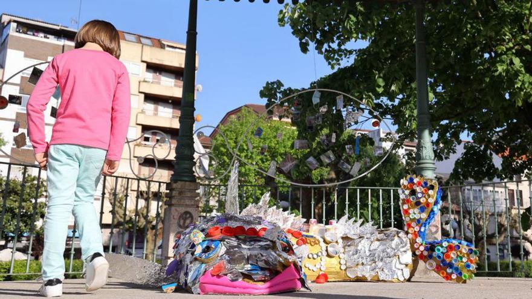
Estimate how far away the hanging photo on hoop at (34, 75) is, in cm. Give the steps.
Edges: (38, 68), (30, 83)
Actual span ≈ 21.4 cm
Span in pixels = √((38 - 30)² + (83 - 68)²) = 17 px
Focal length ≈ 490 px
Distance from the camera = focal length · actual span / span in pixels = 490 · 21.4 / 17 = 616.8 cm
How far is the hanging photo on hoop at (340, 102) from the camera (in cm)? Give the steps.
Edges: (339, 94), (340, 109)
Actual span ≈ 25.2 cm
Span in pixels = √((340 - 339)² + (109 - 94)²) = 15 px
Distance from the camera = focal length · actual span / span in pixels = 490 · 25.2 / 15 = 823.2 cm
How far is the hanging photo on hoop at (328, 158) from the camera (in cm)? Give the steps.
Edges: (321, 160), (333, 154)
Actual span ≈ 23.3 cm
Span in pixels = √((333 - 321)² + (160 - 154)²) = 13 px
Distance from the camera = focal length · actual span / span in pixels = 490 · 23.3 / 13 = 878.2 cm
